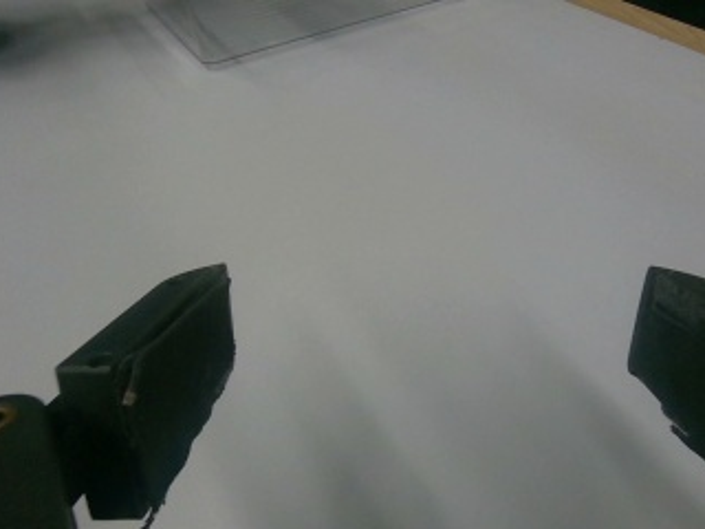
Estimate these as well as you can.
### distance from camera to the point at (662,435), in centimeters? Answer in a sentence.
The estimated depth of the point at (662,435) from the camera is 15.6 centimeters.

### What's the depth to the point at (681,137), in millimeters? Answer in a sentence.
In this image, the depth of the point at (681,137) is roughly 270 millimeters.

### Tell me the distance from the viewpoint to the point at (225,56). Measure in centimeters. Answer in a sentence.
The distance between the lens and the point at (225,56) is 35.9 centimeters.

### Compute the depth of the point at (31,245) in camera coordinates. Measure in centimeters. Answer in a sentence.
In this image, the depth of the point at (31,245) is roughly 23.6 centimeters.

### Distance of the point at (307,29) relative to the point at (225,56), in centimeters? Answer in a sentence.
The distance separating the point at (225,56) and the point at (307,29) is roughly 7.2 centimeters.

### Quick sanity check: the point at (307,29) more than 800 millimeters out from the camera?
no

